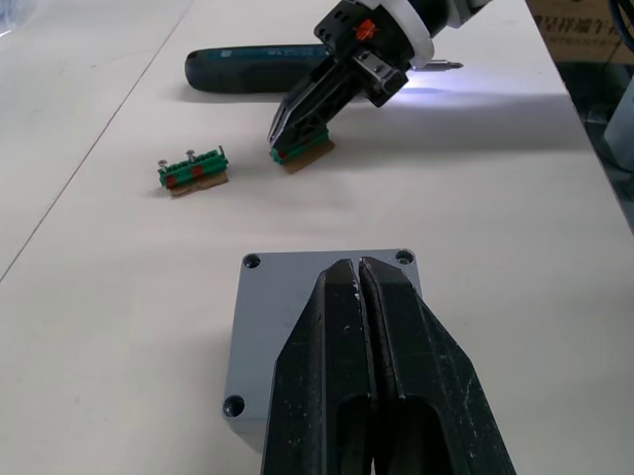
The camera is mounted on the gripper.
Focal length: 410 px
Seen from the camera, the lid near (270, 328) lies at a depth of 0.163m.
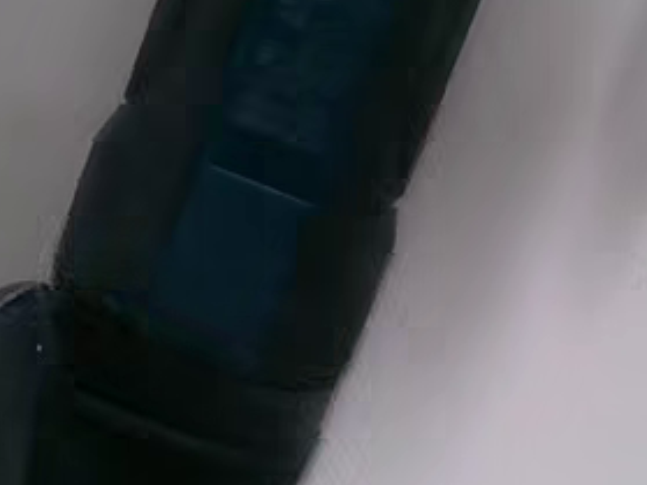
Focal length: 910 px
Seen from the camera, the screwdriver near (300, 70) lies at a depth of 0.095m.
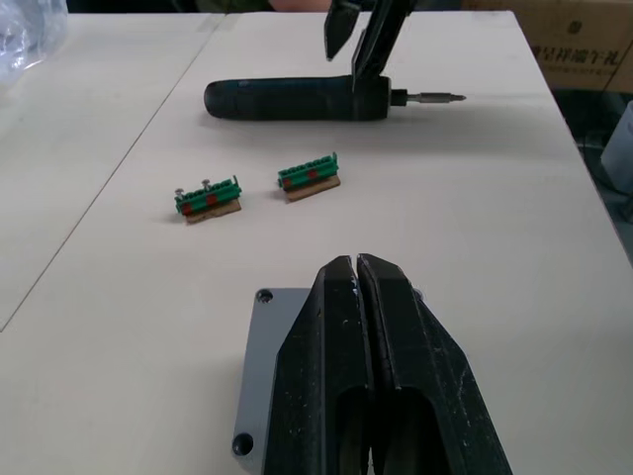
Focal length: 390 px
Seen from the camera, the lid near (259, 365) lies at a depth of 0.166m.
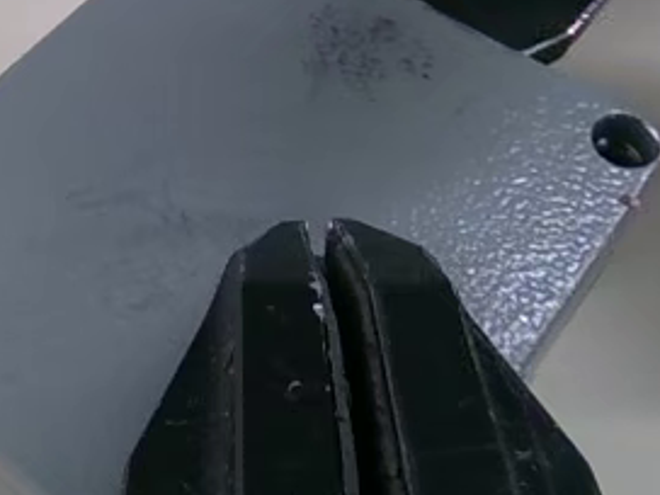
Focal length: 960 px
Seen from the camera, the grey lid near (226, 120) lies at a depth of 0.118m.
